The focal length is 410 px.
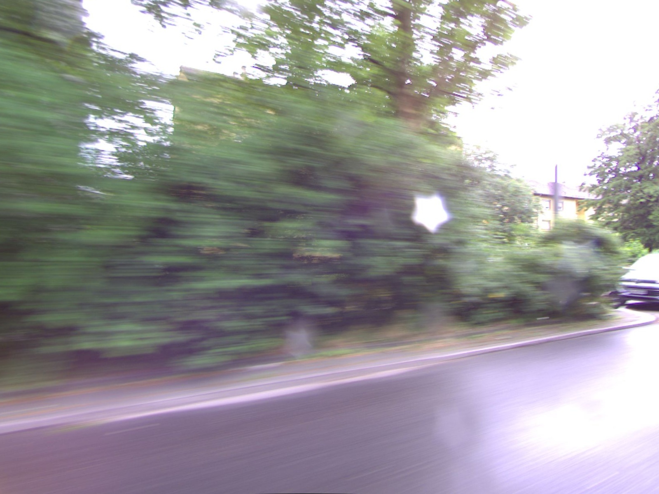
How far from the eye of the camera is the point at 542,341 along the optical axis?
7129 millimetres

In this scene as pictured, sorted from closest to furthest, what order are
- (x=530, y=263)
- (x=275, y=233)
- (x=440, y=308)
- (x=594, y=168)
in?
(x=275, y=233), (x=440, y=308), (x=530, y=263), (x=594, y=168)

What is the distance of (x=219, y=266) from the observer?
421 cm

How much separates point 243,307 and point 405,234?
9.26ft

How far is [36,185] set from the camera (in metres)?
3.99

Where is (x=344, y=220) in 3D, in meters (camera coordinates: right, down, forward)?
(0.18, -0.33, 5.17)

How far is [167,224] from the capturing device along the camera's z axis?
4947 mm

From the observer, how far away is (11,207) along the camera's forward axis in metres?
3.08

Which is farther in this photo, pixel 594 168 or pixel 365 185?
pixel 594 168

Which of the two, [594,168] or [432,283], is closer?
[432,283]

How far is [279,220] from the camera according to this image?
4788 millimetres

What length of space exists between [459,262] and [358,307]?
1.78 meters

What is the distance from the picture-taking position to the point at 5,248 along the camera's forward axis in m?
3.57

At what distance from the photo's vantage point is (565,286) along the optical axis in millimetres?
9905

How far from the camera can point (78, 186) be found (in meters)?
4.05

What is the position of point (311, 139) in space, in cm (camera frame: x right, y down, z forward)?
(-21, -118, 463)

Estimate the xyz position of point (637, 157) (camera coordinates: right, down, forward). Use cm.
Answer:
(2487, -692, 3415)

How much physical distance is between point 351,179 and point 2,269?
13.1ft

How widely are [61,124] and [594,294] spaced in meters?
10.9

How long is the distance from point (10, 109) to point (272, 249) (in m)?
2.69

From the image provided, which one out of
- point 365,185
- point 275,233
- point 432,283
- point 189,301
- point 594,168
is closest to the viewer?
point 189,301

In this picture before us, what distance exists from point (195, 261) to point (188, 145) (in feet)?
3.98
